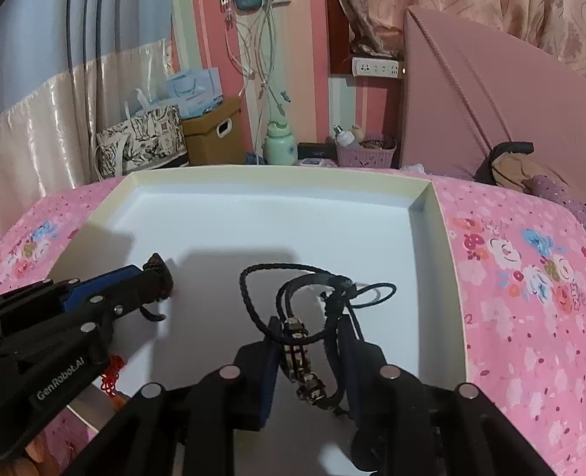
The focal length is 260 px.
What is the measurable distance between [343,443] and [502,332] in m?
0.122

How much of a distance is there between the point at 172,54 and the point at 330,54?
56.9cm

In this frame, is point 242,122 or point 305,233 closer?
point 305,233

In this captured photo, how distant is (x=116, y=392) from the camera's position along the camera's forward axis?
0.126 meters

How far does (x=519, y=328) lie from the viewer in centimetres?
12.2

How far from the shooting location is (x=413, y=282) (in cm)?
17.4

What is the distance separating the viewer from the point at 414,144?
692mm

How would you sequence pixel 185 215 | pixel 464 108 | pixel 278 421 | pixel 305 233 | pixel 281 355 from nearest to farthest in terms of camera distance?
1. pixel 281 355
2. pixel 278 421
3. pixel 305 233
4. pixel 185 215
5. pixel 464 108

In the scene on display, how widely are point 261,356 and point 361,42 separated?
2.912 feet

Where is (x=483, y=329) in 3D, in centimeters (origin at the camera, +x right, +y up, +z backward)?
(12.3, -5.8, -13.1)

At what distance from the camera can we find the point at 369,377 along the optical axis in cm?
7.3

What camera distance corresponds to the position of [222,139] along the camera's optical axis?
2.560 feet

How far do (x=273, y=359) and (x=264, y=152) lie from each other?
886 millimetres

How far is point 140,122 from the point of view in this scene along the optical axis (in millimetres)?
513

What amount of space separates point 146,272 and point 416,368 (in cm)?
17.1

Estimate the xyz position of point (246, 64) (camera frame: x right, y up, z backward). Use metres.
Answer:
(-0.164, 0.588, -0.746)

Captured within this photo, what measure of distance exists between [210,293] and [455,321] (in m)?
0.162

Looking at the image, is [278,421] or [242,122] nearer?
[278,421]

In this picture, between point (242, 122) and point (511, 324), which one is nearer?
point (511, 324)

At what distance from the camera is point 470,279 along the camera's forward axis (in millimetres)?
160

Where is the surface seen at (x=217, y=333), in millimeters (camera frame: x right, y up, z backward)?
(-50, -62, -160)

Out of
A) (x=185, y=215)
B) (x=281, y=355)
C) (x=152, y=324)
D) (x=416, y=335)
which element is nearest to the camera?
(x=281, y=355)

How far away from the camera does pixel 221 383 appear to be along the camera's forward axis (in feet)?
0.227
